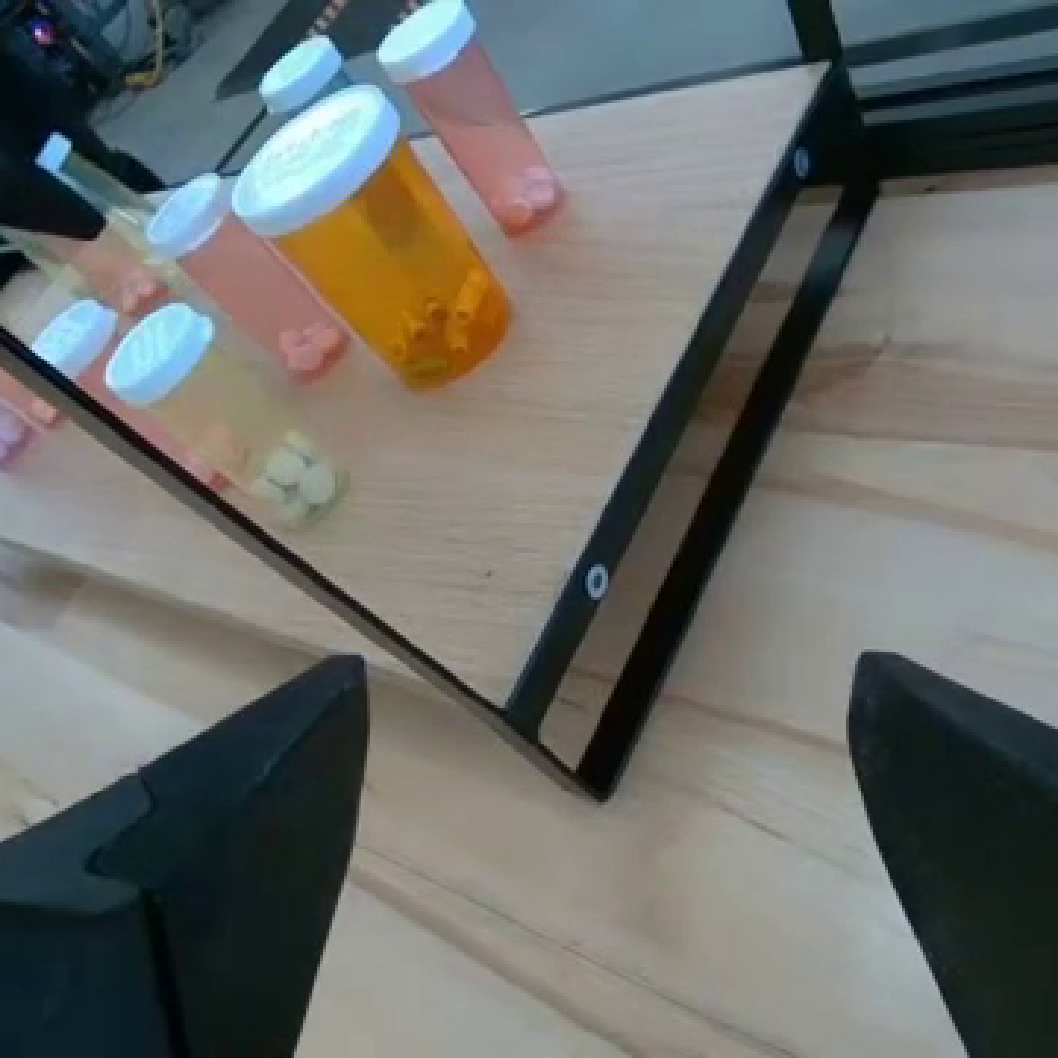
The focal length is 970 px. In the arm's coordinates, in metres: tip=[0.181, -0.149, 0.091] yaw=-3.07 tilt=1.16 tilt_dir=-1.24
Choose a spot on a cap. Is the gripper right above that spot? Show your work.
Cap: at (321, 157)
Where the gripper would land: (858, 959)
Error right in the picture: about -0.043 m
Error up in the picture: about 0.128 m
Picture right, in the arm's axes = (cos(yaw), sin(yaw)) = (cos(-3.07), sin(-3.07)) = (-0.997, -0.072)
Picture up, in the arm's axes = (-sin(yaw), cos(yaw)) = (0.072, -0.997)
Move = error right * picture right + error up * picture up = -0.043 * (-0.997, -0.072) + 0.128 * (0.072, -0.997) = (0.052, -0.125) m
Goal = tip + move = (0.181, -0.149) + (0.052, -0.125) = (0.233, -0.274) m
Length of the move = sqrt(0.052^2 + (-0.125)^2) = 0.135 m
Lined up (within 0.02 m)? 0.135 >= 0.02, so no
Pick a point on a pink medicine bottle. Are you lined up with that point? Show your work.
Pink medicine bottle: at (433, 57)
Where the gripper would land: (858, 959)
Error right in the picture: about -0.023 m
Error up in the picture: about 0.167 m
Picture right, in the arm's axes = (cos(yaw), sin(yaw)) = (cos(-3.07), sin(-3.07)) = (-0.997, -0.072)
Picture up, in the arm's axes = (-sin(yaw), cos(yaw)) = (0.072, -0.997)
Move = error right * picture right + error up * picture up = -0.023 * (-0.997, -0.072) + 0.167 * (0.072, -0.997) = (0.035, -0.165) m
Goal = tip + move = (0.181, -0.149) + (0.035, -0.165) = (0.216, -0.314) m
Length of the move = sqrt(0.035^2 + (-0.165)^2) = 0.169 m
Lined up (within 0.02 m)? 0.169 >= 0.02, so no
